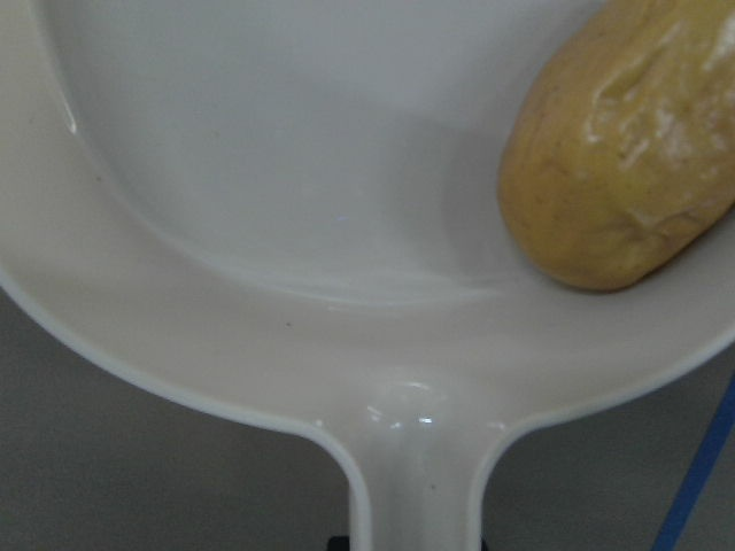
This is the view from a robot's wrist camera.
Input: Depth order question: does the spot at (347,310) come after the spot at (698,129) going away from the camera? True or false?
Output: true
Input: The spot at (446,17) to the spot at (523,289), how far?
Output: distance from the spot at (446,17) to the spot at (523,289) is roughly 8.5cm
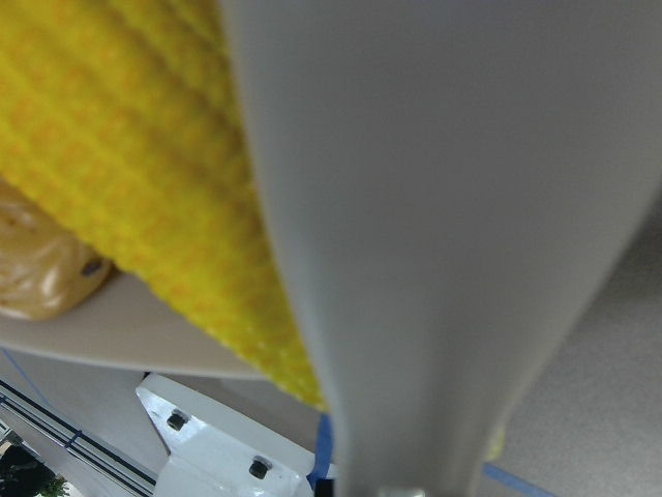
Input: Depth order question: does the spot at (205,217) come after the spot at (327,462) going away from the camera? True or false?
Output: false
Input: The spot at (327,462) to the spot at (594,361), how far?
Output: distance from the spot at (327,462) to the spot at (594,361) is roughly 16.5cm
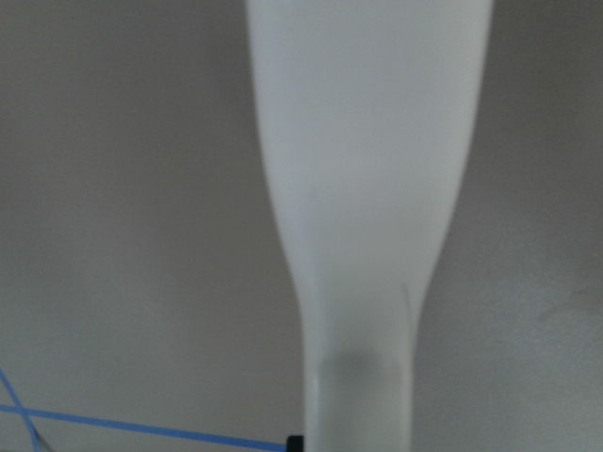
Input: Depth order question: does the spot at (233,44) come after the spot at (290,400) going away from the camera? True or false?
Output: false
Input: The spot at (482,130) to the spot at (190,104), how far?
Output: distance from the spot at (482,130) to the spot at (190,104) is roughly 16.1cm
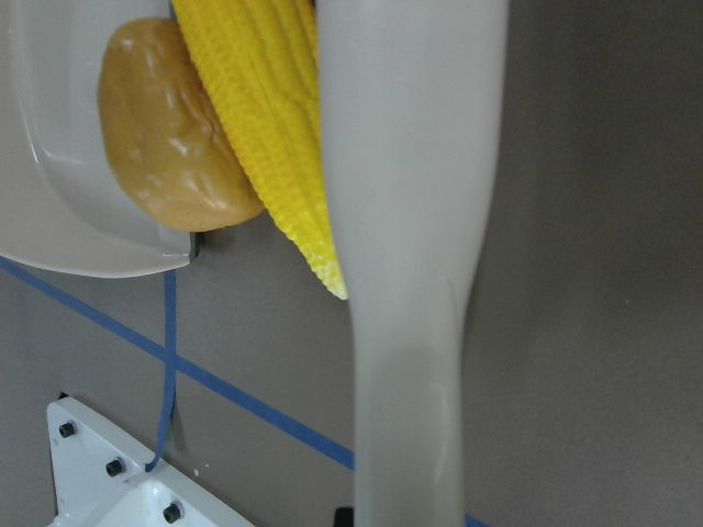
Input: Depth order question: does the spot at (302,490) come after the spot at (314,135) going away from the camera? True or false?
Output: true
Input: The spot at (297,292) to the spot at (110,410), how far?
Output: distance from the spot at (297,292) to the spot at (110,410) is roughly 21.7cm
